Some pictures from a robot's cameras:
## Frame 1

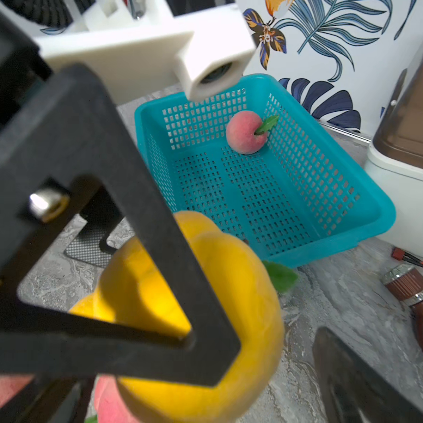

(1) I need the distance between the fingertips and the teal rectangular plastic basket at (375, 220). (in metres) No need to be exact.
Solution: The gap is 0.24 meters.
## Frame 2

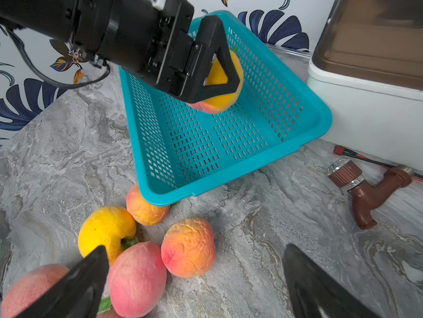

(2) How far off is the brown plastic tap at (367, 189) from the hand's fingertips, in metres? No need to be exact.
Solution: Distance is 0.28 meters.
